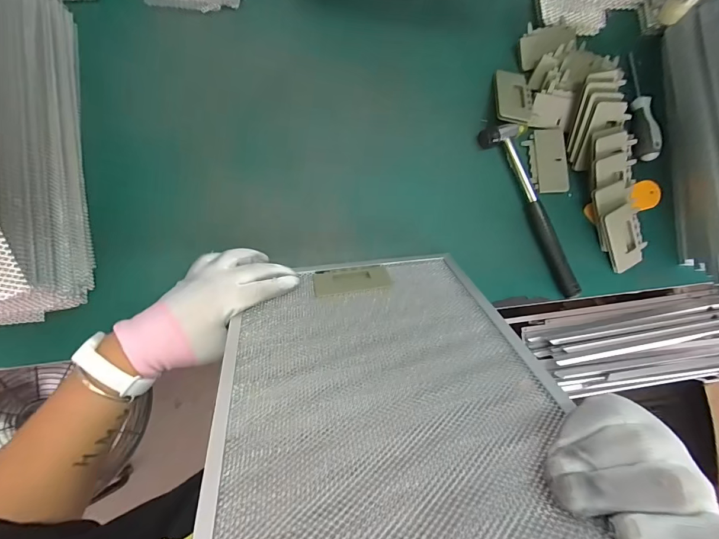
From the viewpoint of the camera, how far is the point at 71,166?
401 millimetres

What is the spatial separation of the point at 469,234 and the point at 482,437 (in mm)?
288

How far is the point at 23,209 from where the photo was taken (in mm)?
331

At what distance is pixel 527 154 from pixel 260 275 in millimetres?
380

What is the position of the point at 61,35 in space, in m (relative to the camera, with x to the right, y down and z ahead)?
(-0.342, -0.268, 0.415)

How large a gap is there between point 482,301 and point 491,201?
0.17 m

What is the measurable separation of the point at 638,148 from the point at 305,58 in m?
0.46

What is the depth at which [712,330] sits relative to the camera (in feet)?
2.27

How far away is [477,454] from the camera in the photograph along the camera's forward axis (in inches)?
9.19

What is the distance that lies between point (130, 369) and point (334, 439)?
7.72 inches

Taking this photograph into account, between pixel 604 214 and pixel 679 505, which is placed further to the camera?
pixel 604 214

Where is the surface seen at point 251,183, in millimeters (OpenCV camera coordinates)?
(-134, -105, 446)

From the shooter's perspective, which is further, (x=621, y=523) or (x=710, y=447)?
(x=710, y=447)

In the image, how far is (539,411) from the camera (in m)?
0.25

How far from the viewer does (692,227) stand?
0.47m

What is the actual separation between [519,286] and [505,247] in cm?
5.4

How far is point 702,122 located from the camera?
432 millimetres

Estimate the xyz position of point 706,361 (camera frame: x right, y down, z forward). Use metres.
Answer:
(0.700, 0.186, 0.730)

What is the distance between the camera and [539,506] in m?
0.20

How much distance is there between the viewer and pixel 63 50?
413 millimetres

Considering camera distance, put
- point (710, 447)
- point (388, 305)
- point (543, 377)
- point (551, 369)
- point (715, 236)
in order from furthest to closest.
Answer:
point (710, 447) → point (551, 369) → point (715, 236) → point (388, 305) → point (543, 377)

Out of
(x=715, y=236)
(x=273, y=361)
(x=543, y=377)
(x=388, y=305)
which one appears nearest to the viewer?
(x=543, y=377)
